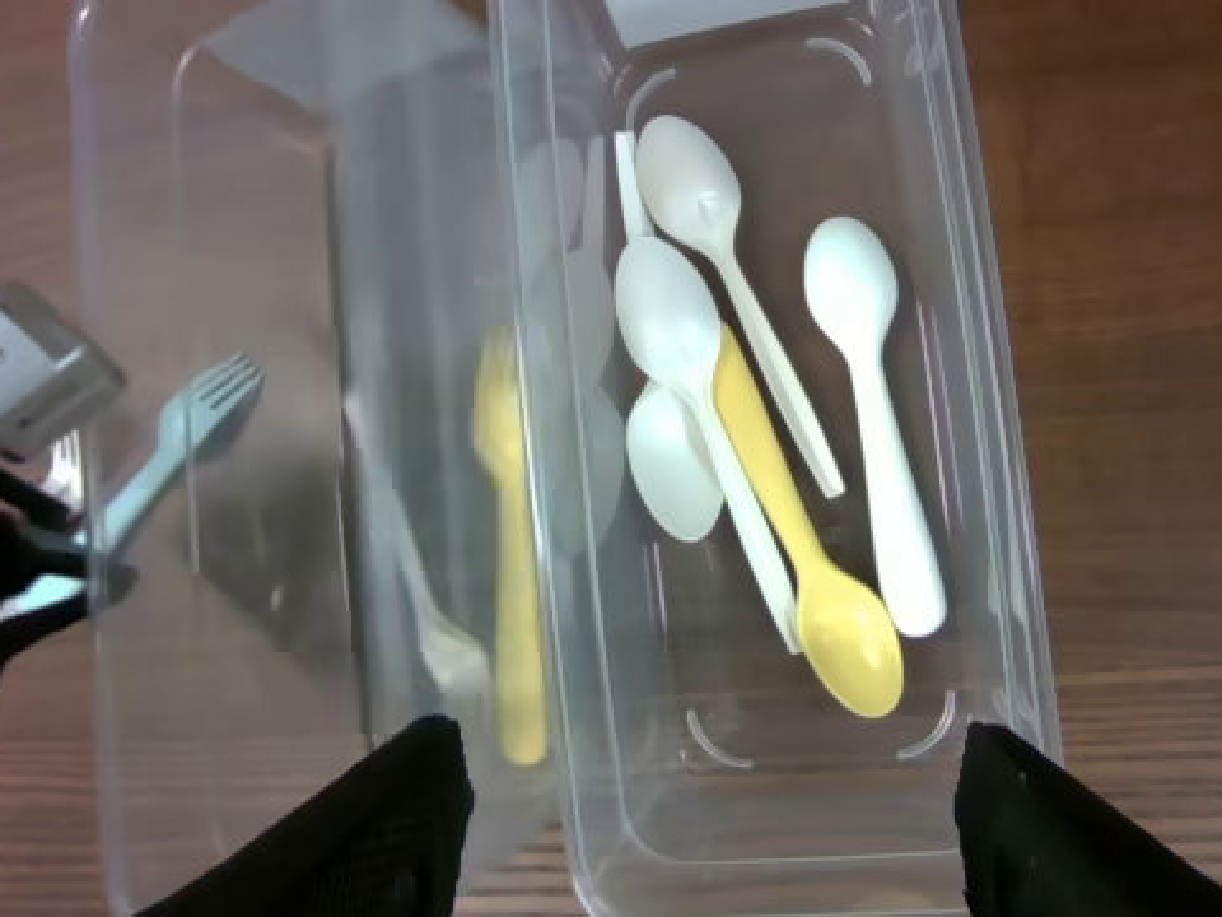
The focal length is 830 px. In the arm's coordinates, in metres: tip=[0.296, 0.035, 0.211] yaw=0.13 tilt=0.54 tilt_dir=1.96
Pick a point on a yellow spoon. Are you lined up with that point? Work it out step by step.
Yellow spoon: at (793, 551)
Going straight down, the gripper lands at: (799, 603)
Offset right in the picture ≈ -0.002 m
Offset up in the picture ≈ 0.019 m
Picture right, in the arm's axes = (cos(yaw), sin(yaw)) = (cos(0.13), sin(0.13)) = (0.992, 0.130)
Picture up, in the arm's axes = (-sin(yaw), cos(yaw)) = (-0.130, 0.992)
Move = offset right × picture right + offset up × picture up = -0.002 × (0.992, 0.130) + 0.019 × (-0.130, 0.992) = (-0.004, 0.019) m
Goal = tip + move = (0.296, 0.035) + (-0.004, 0.019) = (0.292, 0.054) m
Length of the move = √((-0.004)² + 0.019²) = 0.019 m
Lined up (within 0.02 m)? 0.019 < 0.02, so yes
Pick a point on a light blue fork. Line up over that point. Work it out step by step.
Light blue fork: at (171, 436)
Going straight down, the gripper lands at: (799, 603)
Offset right in the picture ≈ -0.279 m
Offset up in the picture ≈ 0.067 m
Picture right, in the arm's axes = (cos(yaw), sin(yaw)) = (cos(0.13), sin(0.13)) = (0.992, 0.130)
Picture up, in the arm's axes = (-sin(yaw), cos(yaw)) = (-0.130, 0.992)
Move = offset right × picture right + offset up × picture up = -0.279 × (0.992, 0.130) + 0.067 × (-0.130, 0.992) = (-0.285, 0.030) m
Goal = tip + move = (0.296, 0.035) + (-0.285, 0.030) = (0.011, 0.065) m
Length of the move = √((-0.285)² + 0.030²) = 0.287 m
Already lined up (within 0.02 m)? 0.287 ≥ 0.02, so no
